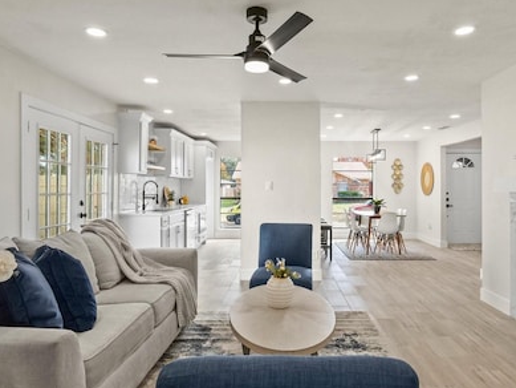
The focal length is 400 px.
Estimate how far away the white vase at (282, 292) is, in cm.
252.5
